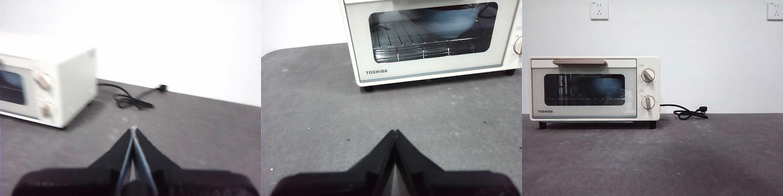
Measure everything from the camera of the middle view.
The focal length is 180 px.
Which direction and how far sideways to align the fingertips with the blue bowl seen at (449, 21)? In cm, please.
That's 9.3 cm to the right.
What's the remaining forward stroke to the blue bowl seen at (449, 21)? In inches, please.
9.5 in forward.
